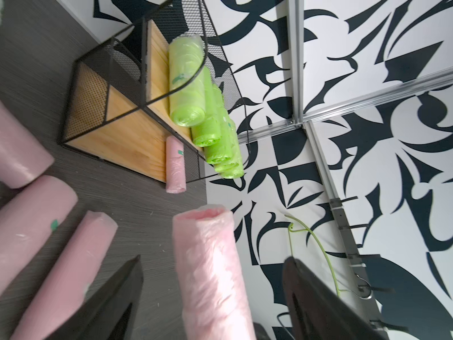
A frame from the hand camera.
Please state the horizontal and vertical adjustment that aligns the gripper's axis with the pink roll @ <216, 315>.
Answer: 0.5 centimeters to the right and 6.5 centimeters down
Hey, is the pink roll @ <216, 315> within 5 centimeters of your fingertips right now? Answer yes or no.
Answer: No
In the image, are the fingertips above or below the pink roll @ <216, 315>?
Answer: Above
